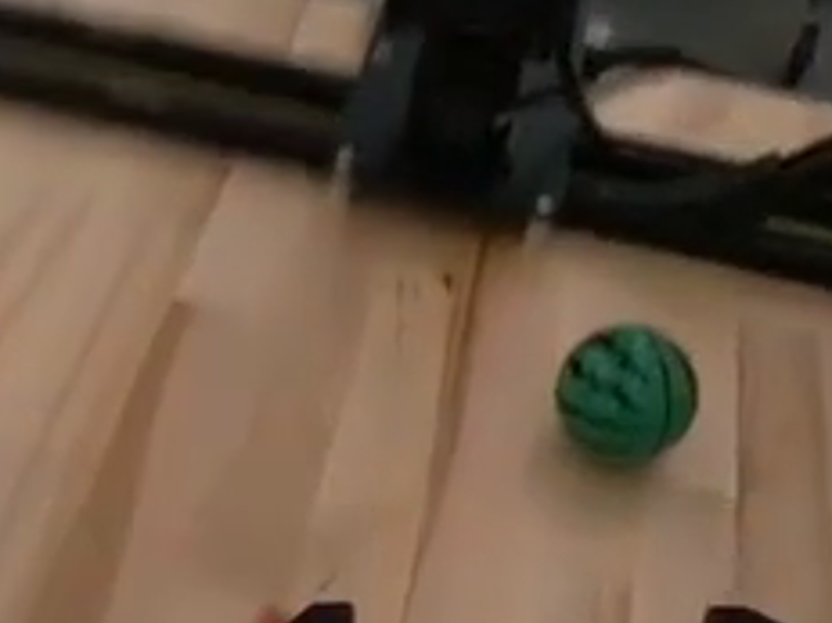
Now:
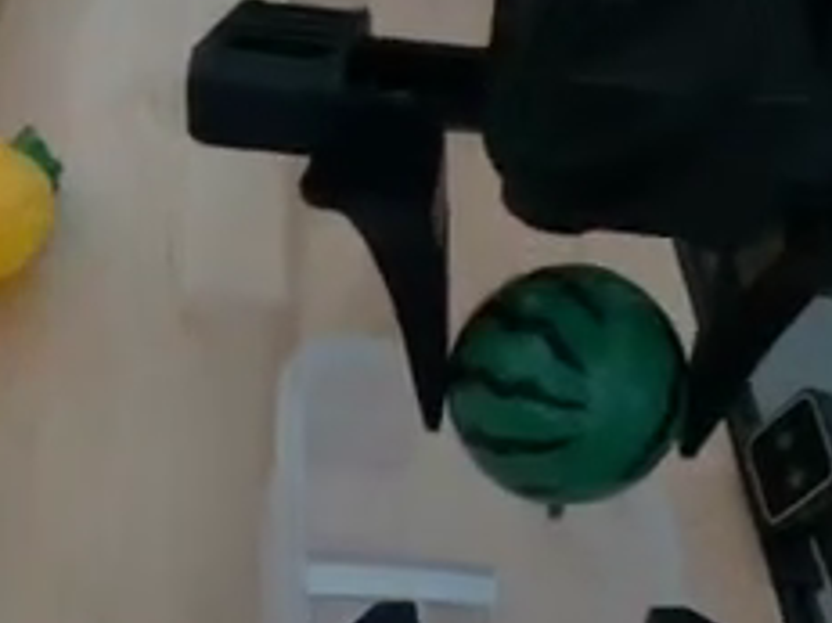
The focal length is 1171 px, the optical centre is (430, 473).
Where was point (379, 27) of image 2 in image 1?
out of view
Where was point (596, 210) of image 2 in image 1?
moved
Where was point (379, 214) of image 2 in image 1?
out of view
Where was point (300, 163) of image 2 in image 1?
out of view
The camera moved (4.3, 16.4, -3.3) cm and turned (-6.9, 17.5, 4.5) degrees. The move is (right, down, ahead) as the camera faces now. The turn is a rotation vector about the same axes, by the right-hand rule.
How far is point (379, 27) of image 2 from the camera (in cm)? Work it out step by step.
Match in image 1: out of view, so can't triangulate
Depth ~ 60.9 cm
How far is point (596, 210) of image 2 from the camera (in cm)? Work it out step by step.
Match in image 1: it moved, so can't triangulate
Depth ~ 21.6 cm
